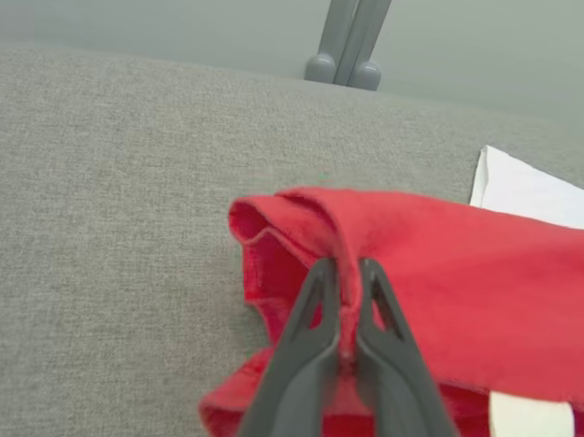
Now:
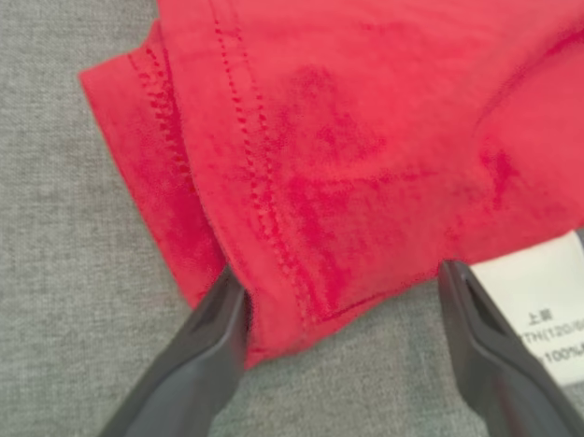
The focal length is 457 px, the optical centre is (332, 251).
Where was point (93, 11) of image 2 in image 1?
[152, 420]
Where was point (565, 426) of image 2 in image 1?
on the gripper
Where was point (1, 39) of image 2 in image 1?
out of view
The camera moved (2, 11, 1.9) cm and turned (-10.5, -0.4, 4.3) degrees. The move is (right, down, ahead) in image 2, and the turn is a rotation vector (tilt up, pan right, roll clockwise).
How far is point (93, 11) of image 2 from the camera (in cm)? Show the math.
Match in image 1: (152, 420)
Lens distortion: small
With the camera's turn undone = (152, 420) rotated by (10.5, 0.4, -4.3) degrees = (174, 342)
Disparity in y = 342 - 11 = 331 px
Pixels from centre = 342 - 251 = 91 px
Depth = (focal length * move down - pixels from centre * move ahead) / disparity = (457 * 11 - 91 * 1.9) / 331 = (5027 - 172.9) / 331 = 4854.1 / 331 = 14.7 cm
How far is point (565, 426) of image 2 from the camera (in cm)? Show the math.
Match in image 1: it moves with the camera, so can't triangulate
Estimated depth ≈ 6.5 cm
